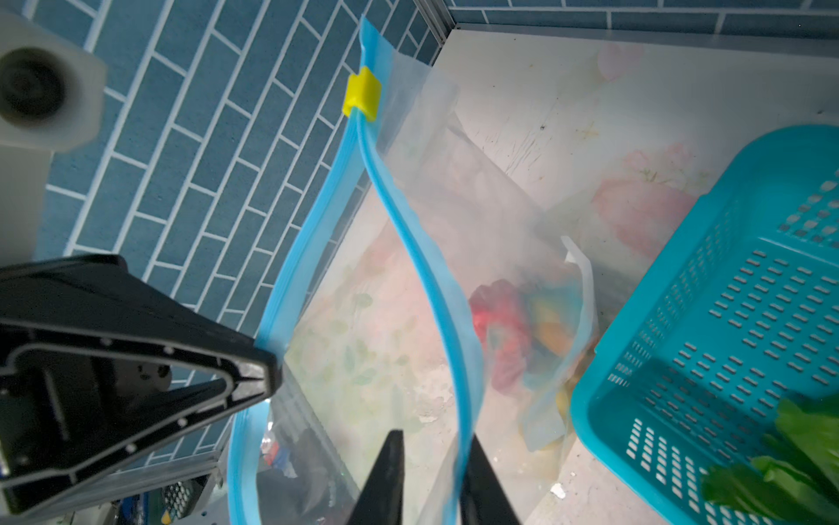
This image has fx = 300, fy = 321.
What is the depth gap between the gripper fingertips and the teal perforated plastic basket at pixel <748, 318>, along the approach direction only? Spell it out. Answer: sixteen centimetres
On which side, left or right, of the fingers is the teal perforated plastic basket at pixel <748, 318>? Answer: right
